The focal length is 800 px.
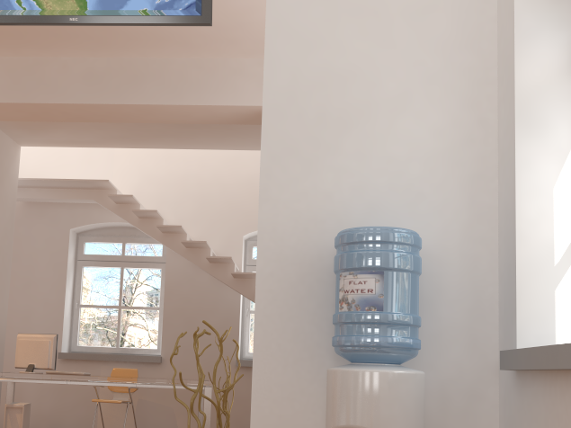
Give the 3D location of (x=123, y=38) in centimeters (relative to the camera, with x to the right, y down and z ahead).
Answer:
(-126, -137, 622)

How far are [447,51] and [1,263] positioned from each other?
250 inches

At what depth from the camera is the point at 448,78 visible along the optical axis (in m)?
3.94

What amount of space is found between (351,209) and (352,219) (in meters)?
0.05

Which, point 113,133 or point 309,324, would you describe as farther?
point 113,133

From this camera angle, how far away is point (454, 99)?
392 centimetres

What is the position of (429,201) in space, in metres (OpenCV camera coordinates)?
(0.67, -0.05, 3.82)

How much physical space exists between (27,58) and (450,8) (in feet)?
13.0

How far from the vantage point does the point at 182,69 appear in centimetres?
657

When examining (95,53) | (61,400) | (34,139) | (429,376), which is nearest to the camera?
(429,376)

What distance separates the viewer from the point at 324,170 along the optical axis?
3859mm

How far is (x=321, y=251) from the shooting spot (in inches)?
149

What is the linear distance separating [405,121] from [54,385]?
750 cm

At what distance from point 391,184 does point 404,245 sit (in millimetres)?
540

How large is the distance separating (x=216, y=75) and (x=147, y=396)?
4.95 metres

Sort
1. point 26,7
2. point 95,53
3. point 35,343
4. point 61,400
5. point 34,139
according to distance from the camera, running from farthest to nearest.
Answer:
point 61,400
point 34,139
point 35,343
point 95,53
point 26,7

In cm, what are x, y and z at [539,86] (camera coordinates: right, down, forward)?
(110, -55, 360)

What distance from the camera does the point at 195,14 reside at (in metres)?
3.96

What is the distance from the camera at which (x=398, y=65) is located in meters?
3.96

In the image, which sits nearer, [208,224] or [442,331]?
[442,331]

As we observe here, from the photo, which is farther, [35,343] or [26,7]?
[35,343]

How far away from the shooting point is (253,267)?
10553 mm

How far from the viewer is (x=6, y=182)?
8879 millimetres
